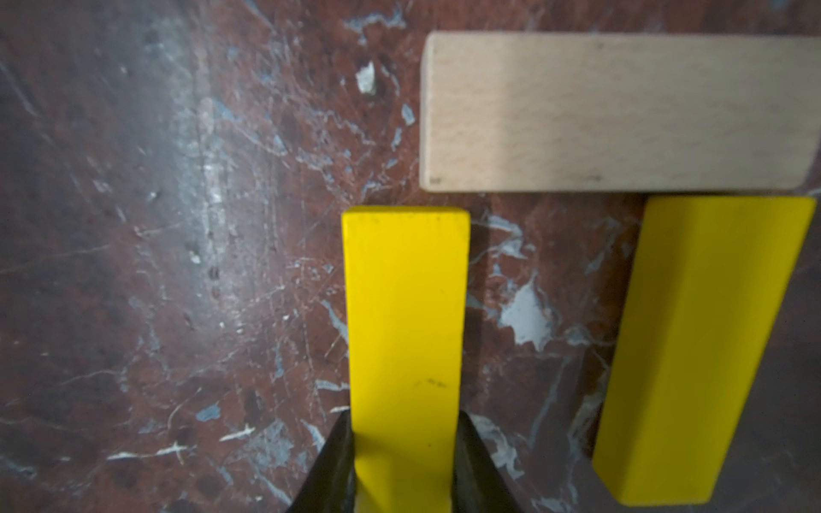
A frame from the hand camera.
whats the distance to the yellow block at 406,246 from the gripper fingers
~5.9 cm
